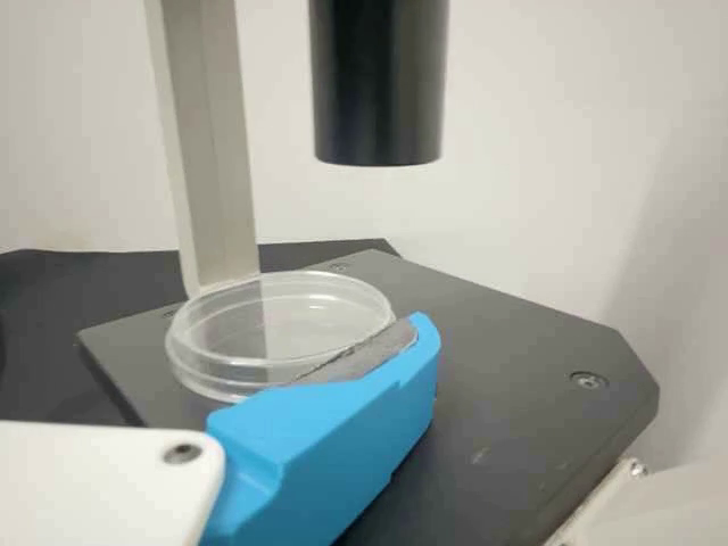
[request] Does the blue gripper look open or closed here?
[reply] Can't tell; one jaw visible
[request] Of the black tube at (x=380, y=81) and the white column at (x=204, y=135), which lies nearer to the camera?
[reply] the black tube
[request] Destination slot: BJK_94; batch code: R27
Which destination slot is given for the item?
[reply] The destination slot is BJK_94.
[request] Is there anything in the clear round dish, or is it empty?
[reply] It looks empty
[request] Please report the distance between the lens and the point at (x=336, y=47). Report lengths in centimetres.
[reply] approximately 15.1 cm
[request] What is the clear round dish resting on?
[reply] The clear dish is resting on the dark grey platform.
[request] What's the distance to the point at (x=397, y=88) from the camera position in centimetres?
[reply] approximately 15.1 cm
